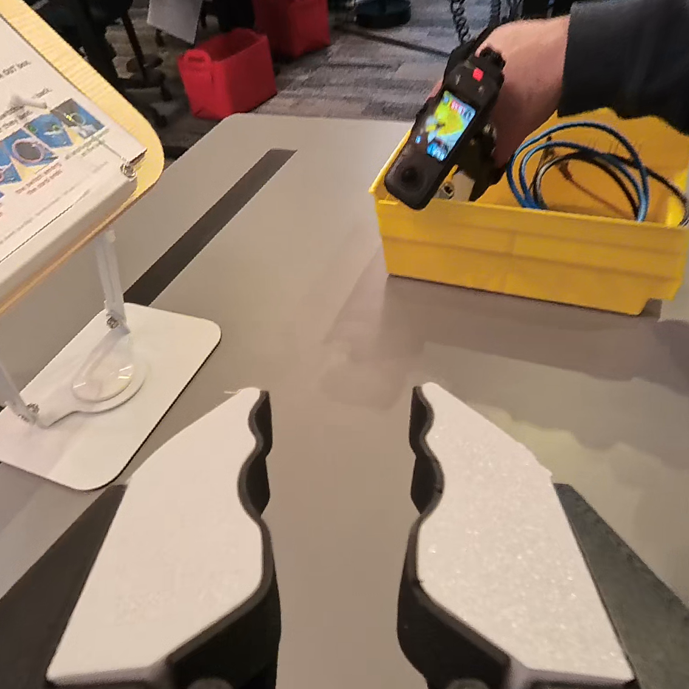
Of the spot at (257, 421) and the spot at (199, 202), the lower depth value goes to the spot at (257, 421).
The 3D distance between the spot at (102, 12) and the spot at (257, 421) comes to 119 inches.
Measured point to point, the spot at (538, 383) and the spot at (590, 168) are 12 inches apart.
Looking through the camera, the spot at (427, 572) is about 3 inches away.
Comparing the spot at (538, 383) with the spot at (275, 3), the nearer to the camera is the spot at (538, 383).
